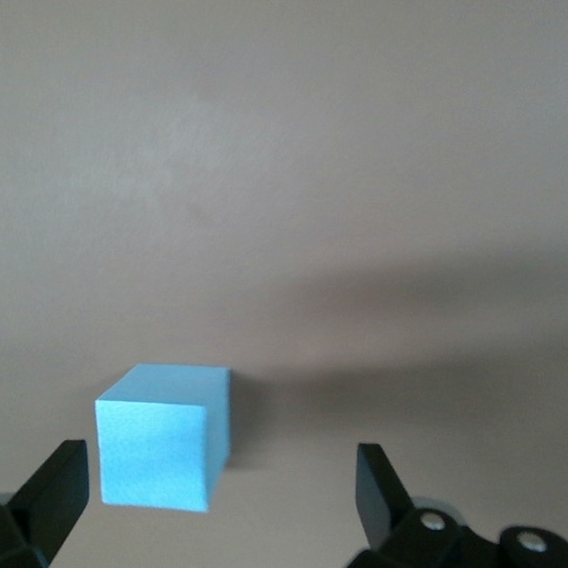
For the fingers to line up with the blue block, the hand should shift 3.5 centimetres left.
